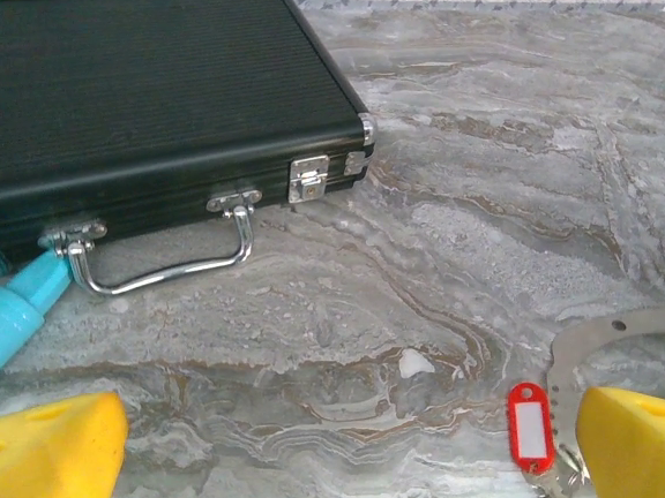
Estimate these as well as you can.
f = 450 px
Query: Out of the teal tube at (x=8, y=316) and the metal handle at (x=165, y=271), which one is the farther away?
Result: metal handle
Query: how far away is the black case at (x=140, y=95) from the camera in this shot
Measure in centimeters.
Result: 28.6
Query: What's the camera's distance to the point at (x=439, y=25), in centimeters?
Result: 51.3
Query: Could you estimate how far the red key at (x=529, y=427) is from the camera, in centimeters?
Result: 25.9
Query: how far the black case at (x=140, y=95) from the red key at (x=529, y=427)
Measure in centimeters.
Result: 31.0
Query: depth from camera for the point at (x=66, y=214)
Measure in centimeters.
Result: 25.4
